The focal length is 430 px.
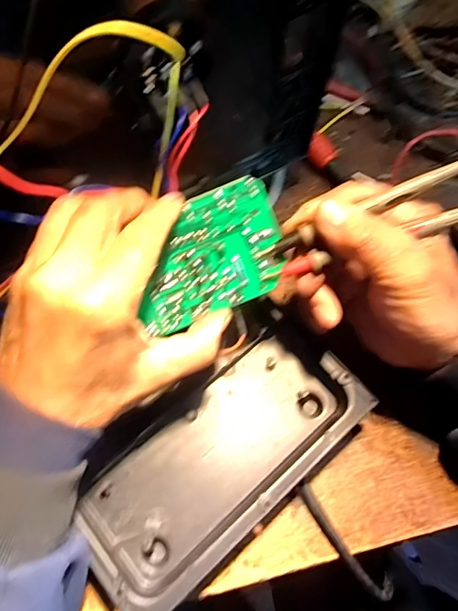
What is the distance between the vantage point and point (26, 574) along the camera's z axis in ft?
0.630

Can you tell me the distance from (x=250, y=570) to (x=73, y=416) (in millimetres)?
156

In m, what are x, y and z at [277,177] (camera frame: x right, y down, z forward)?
(0.042, -0.113, 0.385)

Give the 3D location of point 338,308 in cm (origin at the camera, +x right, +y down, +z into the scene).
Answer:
(6.6, 0.2, 26.1)

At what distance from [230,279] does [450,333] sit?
126mm

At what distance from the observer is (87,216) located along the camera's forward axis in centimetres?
21.4

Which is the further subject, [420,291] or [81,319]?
[420,291]

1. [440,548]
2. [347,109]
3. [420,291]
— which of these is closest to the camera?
[420,291]

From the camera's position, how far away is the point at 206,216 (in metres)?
0.256

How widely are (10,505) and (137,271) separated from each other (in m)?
0.126

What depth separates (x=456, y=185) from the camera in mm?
395

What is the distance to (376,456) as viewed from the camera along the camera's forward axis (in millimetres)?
302

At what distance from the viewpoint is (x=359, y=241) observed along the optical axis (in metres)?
0.232

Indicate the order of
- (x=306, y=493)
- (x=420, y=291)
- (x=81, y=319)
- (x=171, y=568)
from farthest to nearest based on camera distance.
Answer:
(x=306, y=493)
(x=171, y=568)
(x=420, y=291)
(x=81, y=319)

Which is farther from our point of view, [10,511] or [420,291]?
[420,291]

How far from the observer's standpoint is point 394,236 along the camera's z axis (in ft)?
0.761

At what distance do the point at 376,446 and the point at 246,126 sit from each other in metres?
0.301

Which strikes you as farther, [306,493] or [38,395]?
[306,493]

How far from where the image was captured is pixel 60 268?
20.3 cm

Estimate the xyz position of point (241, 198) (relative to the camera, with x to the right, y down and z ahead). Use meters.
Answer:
(0.007, -0.063, 0.256)

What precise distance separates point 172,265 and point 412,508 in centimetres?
22.7

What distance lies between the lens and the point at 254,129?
41.2 centimetres

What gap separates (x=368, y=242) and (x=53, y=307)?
16.1 centimetres
